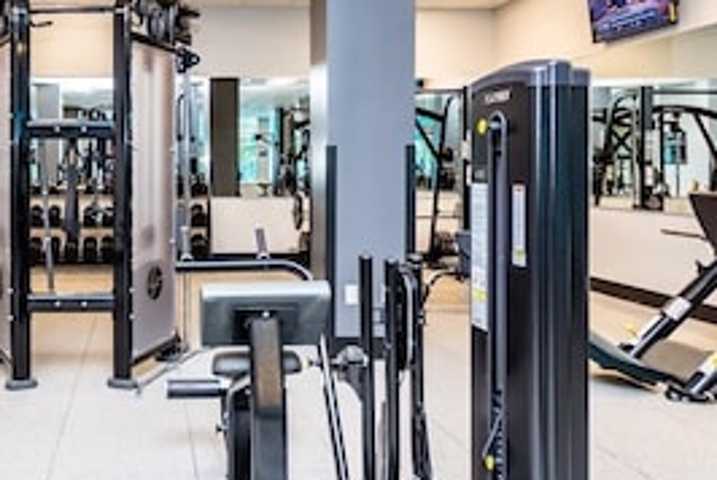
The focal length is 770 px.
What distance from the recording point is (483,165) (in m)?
2.66

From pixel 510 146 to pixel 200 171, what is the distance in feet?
25.6

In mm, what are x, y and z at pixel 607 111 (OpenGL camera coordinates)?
(2355, 1322, -8438)

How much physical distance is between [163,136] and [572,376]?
336 centimetres

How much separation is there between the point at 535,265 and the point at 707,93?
5503mm

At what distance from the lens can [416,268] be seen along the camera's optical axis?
9.11 feet

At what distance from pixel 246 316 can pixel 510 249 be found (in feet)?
2.74

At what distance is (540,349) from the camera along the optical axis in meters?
2.44

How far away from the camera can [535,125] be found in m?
2.39

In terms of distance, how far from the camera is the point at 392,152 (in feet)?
18.0

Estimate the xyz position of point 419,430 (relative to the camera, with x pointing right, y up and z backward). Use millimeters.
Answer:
(174, -644, -2879)

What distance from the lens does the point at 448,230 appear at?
9783 mm

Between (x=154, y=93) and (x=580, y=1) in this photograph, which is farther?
(x=580, y=1)

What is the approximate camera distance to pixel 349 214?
541 centimetres

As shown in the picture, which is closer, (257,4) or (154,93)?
(154,93)

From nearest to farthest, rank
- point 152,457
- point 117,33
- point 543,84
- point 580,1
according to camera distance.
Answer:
point 543,84
point 152,457
point 117,33
point 580,1

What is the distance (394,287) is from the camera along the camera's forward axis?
9.05 ft

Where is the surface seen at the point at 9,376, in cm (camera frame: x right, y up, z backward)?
(-215, -85, -450)

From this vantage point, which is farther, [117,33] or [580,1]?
[580,1]

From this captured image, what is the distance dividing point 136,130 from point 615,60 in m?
5.51

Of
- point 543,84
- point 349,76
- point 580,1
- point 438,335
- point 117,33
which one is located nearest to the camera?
point 543,84

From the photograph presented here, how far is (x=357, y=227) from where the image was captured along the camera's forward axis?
545cm

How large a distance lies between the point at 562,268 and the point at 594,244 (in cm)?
677
